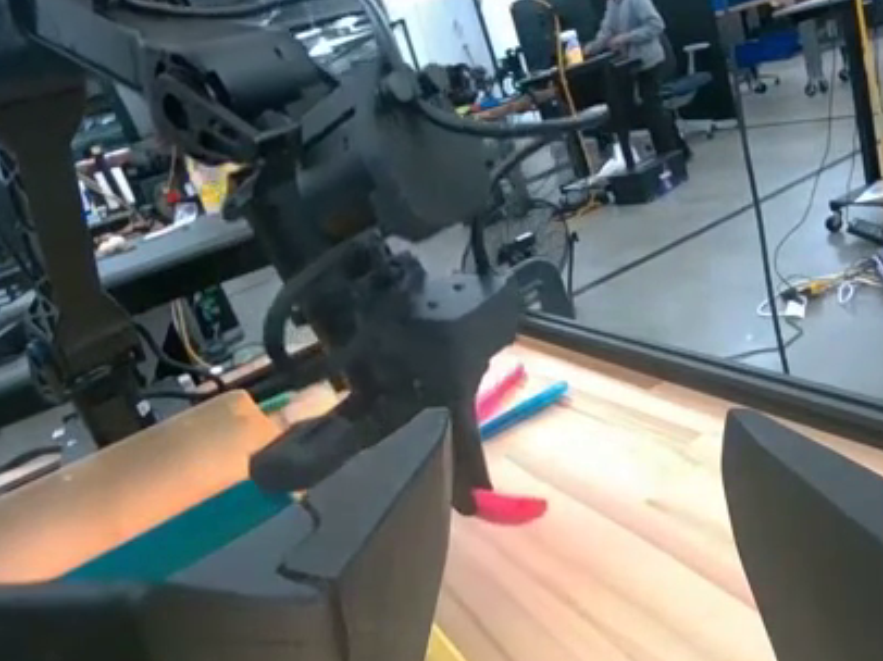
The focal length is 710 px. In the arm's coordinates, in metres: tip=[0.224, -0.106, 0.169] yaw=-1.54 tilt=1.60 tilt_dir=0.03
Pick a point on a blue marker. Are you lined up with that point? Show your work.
Blue marker: at (555, 392)
Where the gripper would land if lowered straight down: below the picture
Gap right in the picture ≈ -0.038 m
Gap up in the picture ≈ 0.404 m
Picture right, in the arm's axes = (cos(yaw), sin(yaw)) = (cos(-1.54), sin(-1.54)) = (0.031, -1.000)
Picture up, in the arm's axes = (-sin(yaw), cos(yaw)) = (1.000, 0.031)
Move = gap right × picture right + gap up × picture up = -0.038 × (0.031, -1.000) + 0.404 × (1.000, 0.031) = (0.403, 0.051) m
Target = tip + move = (0.224, -0.106) + (0.403, 0.051) = (0.627, -0.055) m
Length of the move = √(0.403² + 0.051²) = 0.406 m
Lined up (within 0.02 m)? 0.406 ≥ 0.02, so no
